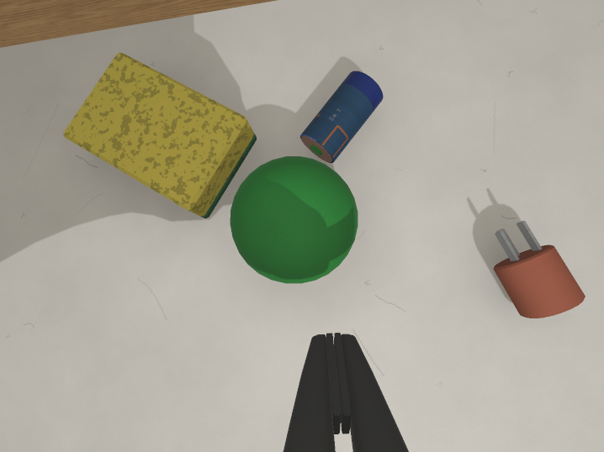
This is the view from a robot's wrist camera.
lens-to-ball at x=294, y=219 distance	0.148 m.
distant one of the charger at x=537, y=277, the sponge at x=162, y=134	The sponge.
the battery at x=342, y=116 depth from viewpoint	0.197 m.
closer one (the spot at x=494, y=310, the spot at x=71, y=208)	The spot at x=494, y=310.
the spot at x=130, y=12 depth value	1.260 m.
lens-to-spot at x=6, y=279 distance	0.229 m.
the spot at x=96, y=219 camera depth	0.229 m.
